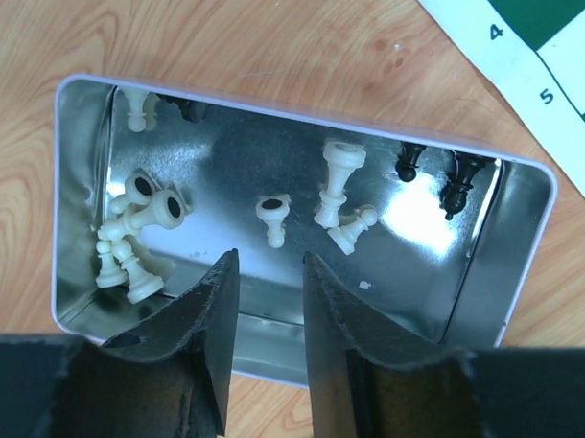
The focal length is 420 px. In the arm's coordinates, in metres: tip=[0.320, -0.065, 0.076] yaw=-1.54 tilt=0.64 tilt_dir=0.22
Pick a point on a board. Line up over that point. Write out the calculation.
Board: pixel (565, 39)
Where the gripper would land: (287, 220)
Gap right in the image ~ 0.117 m
Gap up in the image ~ 0.082 m
Image right, in the arm's axes = (cos(yaw), sin(yaw)) = (cos(-1.54), sin(-1.54)) = (0.031, -1.000)
Image up, in the arm's axes = (-sin(yaw), cos(yaw)) = (1.000, 0.031)
Move = gap right * image right + gap up * image up = 0.117 * (0.031, -1.000) + 0.082 * (1.000, 0.031) = (0.086, -0.114) m
Goal = tip + move = (0.320, -0.065) + (0.086, -0.114) = (0.406, -0.179) m
Distance to move = sqrt(0.086**2 + (-0.114)**2) = 0.143 m
Lined up before the move (within 0.02 m)? 0.143 >= 0.02, so no
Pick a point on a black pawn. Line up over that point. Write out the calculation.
Black pawn: pixel (412, 154)
Where the gripper would land: (287, 220)
Gap right in the image ~ 0.056 m
Gap up in the image ~ 0.032 m
Image right, in the arm's axes = (cos(yaw), sin(yaw)) = (cos(-1.54), sin(-1.54)) = (0.031, -1.000)
Image up, in the arm's axes = (-sin(yaw), cos(yaw)) = (1.000, 0.031)
Move = gap right * image right + gap up * image up = 0.056 * (0.031, -1.000) + 0.032 * (1.000, 0.031) = (0.034, -0.055) m
Goal = tip + move = (0.320, -0.065) + (0.034, -0.055) = (0.354, -0.120) m
Distance to move = sqrt(0.034**2 + (-0.055)**2) = 0.065 m
Lined up before the move (within 0.02 m)? 0.065 >= 0.02, so no
